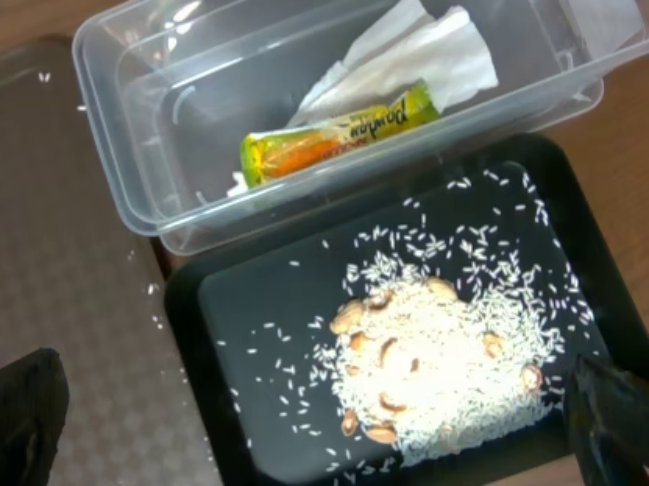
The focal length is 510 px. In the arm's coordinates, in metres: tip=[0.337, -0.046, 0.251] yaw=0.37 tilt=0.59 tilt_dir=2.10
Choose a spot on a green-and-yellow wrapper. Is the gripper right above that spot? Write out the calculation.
Green-and-yellow wrapper: pixel (280, 151)
Spot straight below the gripper: (348, 320)
Gap right in the picture ~ -0.043 m
Gap up in the picture ~ 0.109 m
Picture right, in the arm's axes = (cos(yaw), sin(yaw)) = (cos(0.37), sin(0.37)) = (0.932, 0.362)
Picture up, in the arm's axes = (-sin(yaw), cos(yaw)) = (-0.362, 0.932)
Move = gap right * picture right + gap up * picture up = -0.043 * (0.932, 0.362) + 0.109 * (-0.362, 0.932) = (-0.080, 0.086) m
Target = tip + move = (0.337, -0.046) + (-0.080, 0.086) = (0.257, 0.040) m
Length of the move = sqrt((-0.080)**2 + 0.086**2) = 0.117 m
Lined up (within 0.02 m)? 0.117 >= 0.02, so no
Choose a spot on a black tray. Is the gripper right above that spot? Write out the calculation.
Black tray: pixel (239, 290)
Spot straight below the gripper: (348, 320)
Gap right in the picture ~ -0.076 m
Gap up in the picture ~ 0.020 m
Picture right, in the arm's axes = (cos(yaw), sin(yaw)) = (cos(0.37), sin(0.37)) = (0.932, 0.362)
Picture up, in the arm's axes = (-sin(yaw), cos(yaw)) = (-0.362, 0.932)
Move = gap right * picture right + gap up * picture up = -0.076 * (0.932, 0.362) + 0.020 * (-0.362, 0.932) = (-0.078, -0.009) m
Target = tip + move = (0.337, -0.046) + (-0.078, -0.009) = (0.259, -0.055) m
Length of the move = sqrt((-0.078)**2 + (-0.009)**2) = 0.079 m
Lined up (within 0.02 m)? 0.079 >= 0.02, so no
